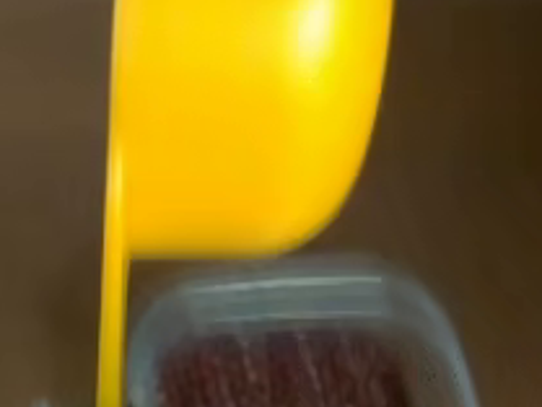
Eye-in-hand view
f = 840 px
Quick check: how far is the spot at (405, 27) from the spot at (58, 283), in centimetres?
about 31.8 cm
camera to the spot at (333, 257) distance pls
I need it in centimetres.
about 52.1 cm
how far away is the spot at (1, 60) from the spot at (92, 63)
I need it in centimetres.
about 6.1 cm
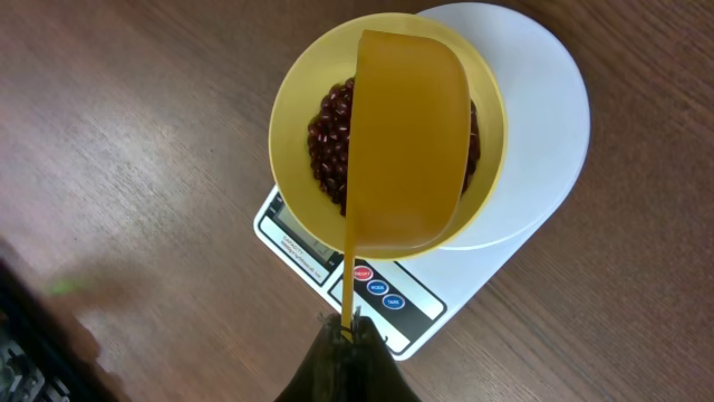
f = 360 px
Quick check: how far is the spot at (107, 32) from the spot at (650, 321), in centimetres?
about 47.7 cm
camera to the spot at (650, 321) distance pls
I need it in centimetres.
about 22.2 cm
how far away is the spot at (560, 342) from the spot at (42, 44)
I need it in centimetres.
about 51.5 cm
